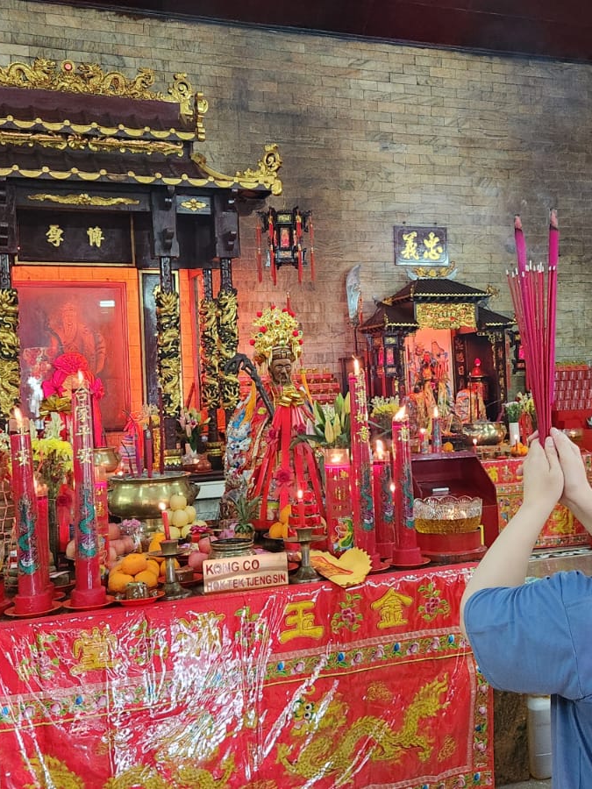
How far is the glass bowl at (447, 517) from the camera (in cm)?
280.3
